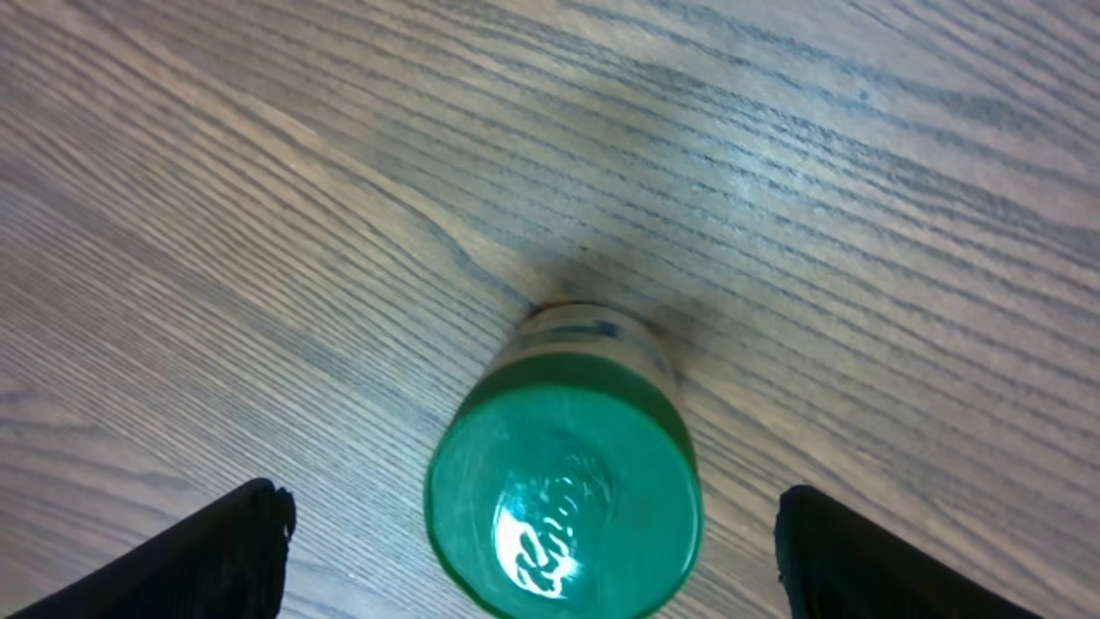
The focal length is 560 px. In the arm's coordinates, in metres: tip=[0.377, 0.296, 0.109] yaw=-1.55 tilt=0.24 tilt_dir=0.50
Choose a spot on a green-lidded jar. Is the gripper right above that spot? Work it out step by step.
Green-lidded jar: at (562, 497)
Where the gripper would land: (558, 440)
Error right in the image ≈ 0.002 m
Error up in the image ≈ -0.013 m
Image right, in the arm's axes = (cos(yaw), sin(yaw)) = (cos(-1.55), sin(-1.55)) = (0.021, -1.000)
Image up, in the arm's axes = (-sin(yaw), cos(yaw)) = (1.000, 0.021)
Move = error right × image right + error up × image up = 0.002 × (0.021, -1.000) + (-0.013) × (1.000, 0.021) = (-0.013, -0.002) m
New position = tip + move = (0.377, 0.296) + (-0.013, -0.002) = (0.364, 0.294) m
Length of the move = √((-0.013)² + (-0.002)²) = 0.013 m
Lined up (within 0.02 m)? 0.013 < 0.02, so yes
